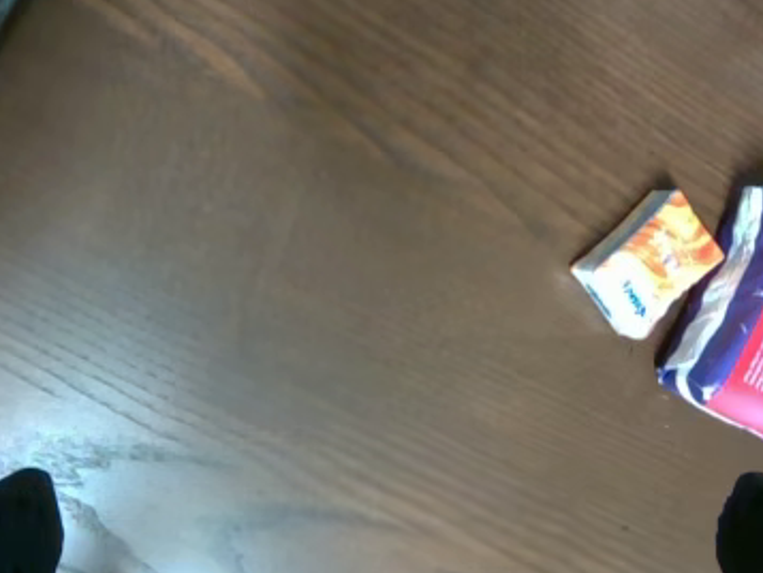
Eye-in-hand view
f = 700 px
<question>Is the 97 mm finger gap wide enough to fit the orange snack packet? Yes or no?</question>
<answer>yes</answer>
<question>Which way does the orange snack packet need to move, left or right, to be horizontally centred in the photo?</question>
<answer>left</answer>
